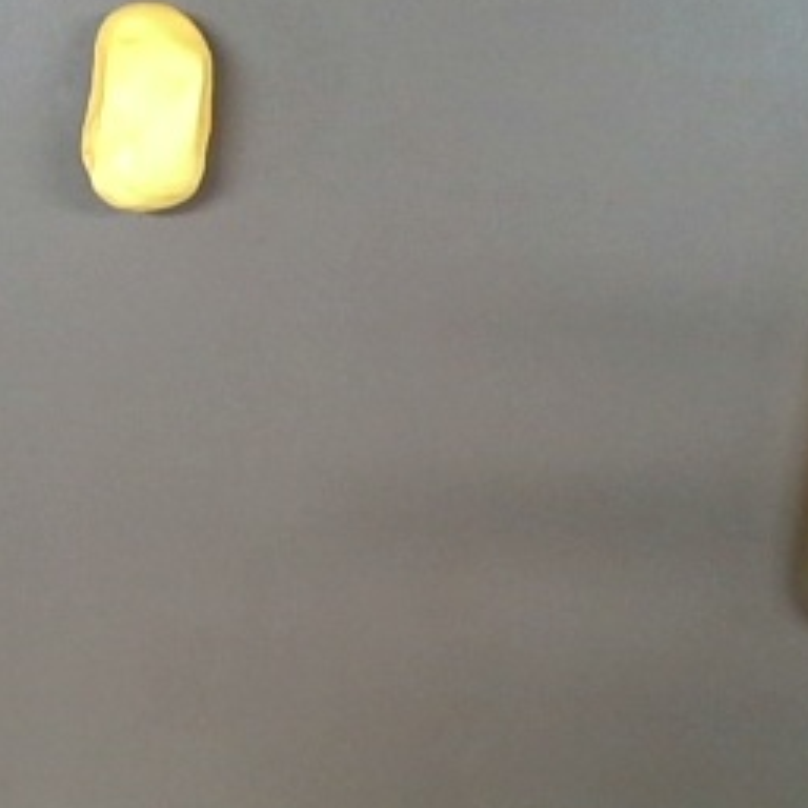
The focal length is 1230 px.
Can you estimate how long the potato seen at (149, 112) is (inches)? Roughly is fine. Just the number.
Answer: 4
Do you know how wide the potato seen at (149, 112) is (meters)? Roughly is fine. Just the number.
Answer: 0.06
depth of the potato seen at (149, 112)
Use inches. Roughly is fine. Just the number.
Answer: 22
